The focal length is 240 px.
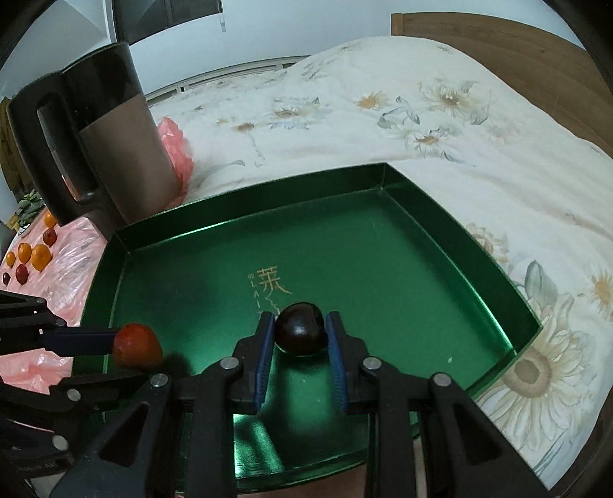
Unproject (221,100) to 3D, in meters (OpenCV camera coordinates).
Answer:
(-0.266, -0.527, 0.636)

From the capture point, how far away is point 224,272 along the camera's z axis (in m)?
0.178

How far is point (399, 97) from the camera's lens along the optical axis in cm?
39.8

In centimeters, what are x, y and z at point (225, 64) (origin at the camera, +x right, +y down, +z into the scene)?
(-57.6, -148.1, 130.0)

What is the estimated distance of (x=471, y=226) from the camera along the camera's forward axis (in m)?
0.184

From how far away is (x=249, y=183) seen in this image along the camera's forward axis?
0.253m

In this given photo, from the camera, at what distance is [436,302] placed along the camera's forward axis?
0.477ft

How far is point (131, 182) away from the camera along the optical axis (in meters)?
0.199

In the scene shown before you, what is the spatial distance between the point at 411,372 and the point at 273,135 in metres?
0.362

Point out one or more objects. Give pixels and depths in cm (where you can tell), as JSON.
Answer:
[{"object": "floral bedspread", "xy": [383, 115], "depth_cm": 38.2}, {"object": "dark kettle", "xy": [95, 141]}, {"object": "gold lettering", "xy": [270, 285], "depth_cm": 16.7}, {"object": "pink plastic sheet", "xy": [76, 245]}]

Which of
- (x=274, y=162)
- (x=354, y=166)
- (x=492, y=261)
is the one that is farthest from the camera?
(x=274, y=162)

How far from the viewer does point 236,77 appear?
0.985m

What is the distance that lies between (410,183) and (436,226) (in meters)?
0.050

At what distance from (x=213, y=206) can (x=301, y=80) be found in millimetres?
703

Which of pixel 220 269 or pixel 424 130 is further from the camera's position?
pixel 424 130

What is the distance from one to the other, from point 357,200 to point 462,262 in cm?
12.0

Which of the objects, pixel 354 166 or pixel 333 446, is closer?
pixel 333 446

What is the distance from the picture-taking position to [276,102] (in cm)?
50.0
